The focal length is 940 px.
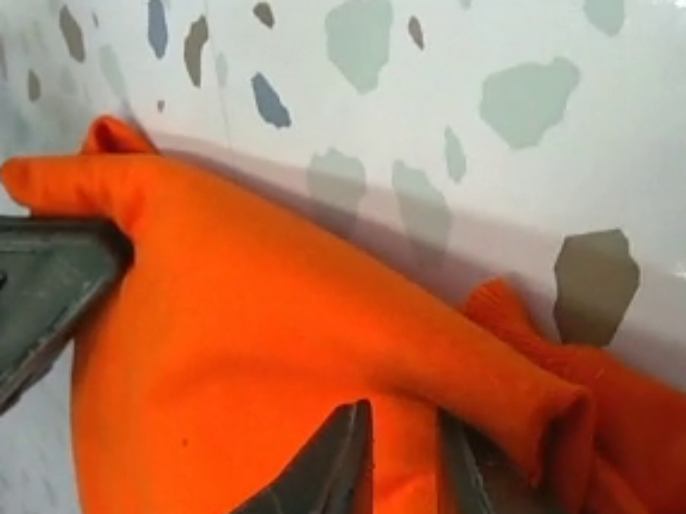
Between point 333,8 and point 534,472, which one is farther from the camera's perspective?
point 333,8

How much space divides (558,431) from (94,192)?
0.582ft

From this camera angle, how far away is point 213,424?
21.3 cm

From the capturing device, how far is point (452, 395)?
0.137 metres

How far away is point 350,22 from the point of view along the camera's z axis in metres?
0.164

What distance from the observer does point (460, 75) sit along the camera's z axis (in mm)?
142

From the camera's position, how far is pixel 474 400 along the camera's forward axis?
5.21 inches

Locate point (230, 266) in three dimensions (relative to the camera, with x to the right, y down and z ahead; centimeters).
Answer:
(-2.3, 0.2, 19.7)

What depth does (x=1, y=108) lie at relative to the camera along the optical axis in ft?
1.322

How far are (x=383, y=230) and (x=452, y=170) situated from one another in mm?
26

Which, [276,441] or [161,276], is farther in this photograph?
[161,276]

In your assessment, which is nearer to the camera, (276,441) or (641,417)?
(641,417)

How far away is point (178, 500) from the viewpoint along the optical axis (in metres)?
0.232

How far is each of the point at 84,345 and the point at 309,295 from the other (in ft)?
0.480

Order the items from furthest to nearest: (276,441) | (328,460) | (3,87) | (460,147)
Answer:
(3,87), (276,441), (460,147), (328,460)

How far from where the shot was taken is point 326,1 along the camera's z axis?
0.555 feet

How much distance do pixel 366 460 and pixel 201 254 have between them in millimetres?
99

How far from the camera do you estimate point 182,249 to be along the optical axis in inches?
8.54

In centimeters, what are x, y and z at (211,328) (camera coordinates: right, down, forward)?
(-2.8, 1.6, 20.5)

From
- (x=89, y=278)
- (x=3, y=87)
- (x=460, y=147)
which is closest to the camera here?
(x=460, y=147)

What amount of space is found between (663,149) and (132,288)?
0.576 ft

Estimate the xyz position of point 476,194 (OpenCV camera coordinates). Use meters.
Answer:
(0.021, -0.010, 0.146)

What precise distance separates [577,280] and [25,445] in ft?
1.725
